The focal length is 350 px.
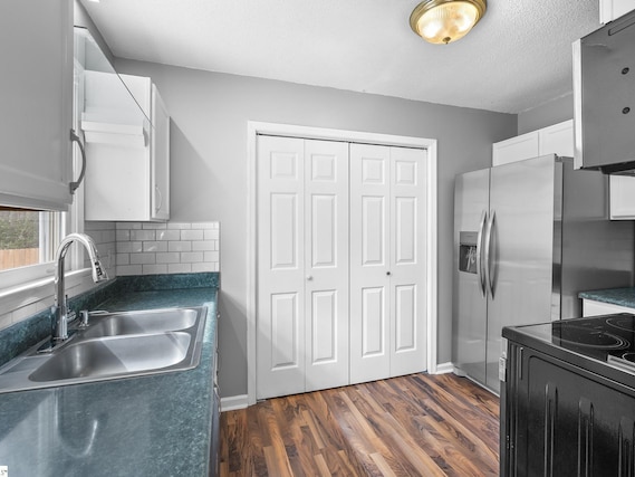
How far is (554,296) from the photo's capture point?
2180mm

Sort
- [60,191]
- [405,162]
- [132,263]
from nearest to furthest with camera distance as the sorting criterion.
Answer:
[60,191], [132,263], [405,162]

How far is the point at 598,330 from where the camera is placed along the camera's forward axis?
3.90ft

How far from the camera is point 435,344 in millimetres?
3040

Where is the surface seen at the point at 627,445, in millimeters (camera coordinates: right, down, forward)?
(791, 526, 857)

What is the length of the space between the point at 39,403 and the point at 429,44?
2405 mm

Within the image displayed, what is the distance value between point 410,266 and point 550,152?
141 centimetres

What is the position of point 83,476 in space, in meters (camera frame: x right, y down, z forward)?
(-0.37, 0.38, 0.57)

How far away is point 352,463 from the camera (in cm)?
192

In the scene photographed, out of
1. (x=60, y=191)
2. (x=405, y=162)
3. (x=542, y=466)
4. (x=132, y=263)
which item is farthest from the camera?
(x=405, y=162)

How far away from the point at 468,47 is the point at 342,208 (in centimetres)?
137

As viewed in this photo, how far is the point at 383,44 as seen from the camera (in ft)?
6.93

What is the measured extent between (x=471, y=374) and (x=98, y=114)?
305 cm

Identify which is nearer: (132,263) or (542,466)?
(542,466)

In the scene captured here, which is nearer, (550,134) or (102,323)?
(102,323)

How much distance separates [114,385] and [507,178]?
2596mm

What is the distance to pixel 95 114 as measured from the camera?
1491 mm

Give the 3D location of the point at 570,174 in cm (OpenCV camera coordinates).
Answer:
(167, -42, 222)

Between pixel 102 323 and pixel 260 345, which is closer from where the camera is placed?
pixel 102 323

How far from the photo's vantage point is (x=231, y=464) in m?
1.93

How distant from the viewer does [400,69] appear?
2.44 meters

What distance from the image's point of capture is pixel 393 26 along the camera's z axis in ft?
6.30

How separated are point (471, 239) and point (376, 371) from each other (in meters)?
1.35
